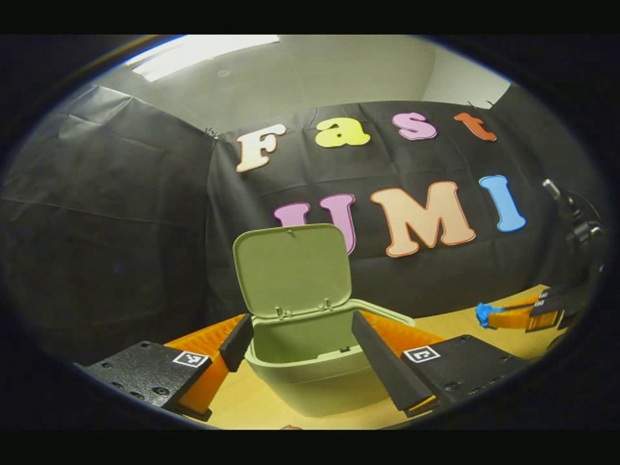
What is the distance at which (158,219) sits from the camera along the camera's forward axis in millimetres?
574

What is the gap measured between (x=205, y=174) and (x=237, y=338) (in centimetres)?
99.8

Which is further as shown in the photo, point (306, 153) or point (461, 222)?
point (306, 153)

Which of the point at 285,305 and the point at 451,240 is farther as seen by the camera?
the point at 451,240

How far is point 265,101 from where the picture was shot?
1.10 m

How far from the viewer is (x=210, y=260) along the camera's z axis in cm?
82.7

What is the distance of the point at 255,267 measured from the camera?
1.023ft

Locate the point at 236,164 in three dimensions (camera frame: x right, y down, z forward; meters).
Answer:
(-0.361, -0.384, 0.906)

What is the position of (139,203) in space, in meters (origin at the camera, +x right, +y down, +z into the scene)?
(-0.567, -0.115, 0.495)

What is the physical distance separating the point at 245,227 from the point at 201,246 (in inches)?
8.61

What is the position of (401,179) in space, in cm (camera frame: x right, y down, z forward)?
(34.5, -22.4, 68.9)

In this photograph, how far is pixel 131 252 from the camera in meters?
0.44

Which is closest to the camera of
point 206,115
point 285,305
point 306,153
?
point 285,305

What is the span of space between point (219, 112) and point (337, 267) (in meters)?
1.55

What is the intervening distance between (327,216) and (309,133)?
0.46m

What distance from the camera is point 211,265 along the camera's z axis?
0.83 m

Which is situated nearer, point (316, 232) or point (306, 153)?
point (316, 232)

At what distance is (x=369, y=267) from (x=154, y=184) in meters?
0.87

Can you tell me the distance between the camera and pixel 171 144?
26.26 inches

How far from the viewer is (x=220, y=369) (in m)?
0.07

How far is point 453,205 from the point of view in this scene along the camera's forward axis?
62.0 centimetres

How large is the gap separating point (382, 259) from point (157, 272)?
794 mm

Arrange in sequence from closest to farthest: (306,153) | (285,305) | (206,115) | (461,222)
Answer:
(285,305) < (461,222) < (306,153) < (206,115)
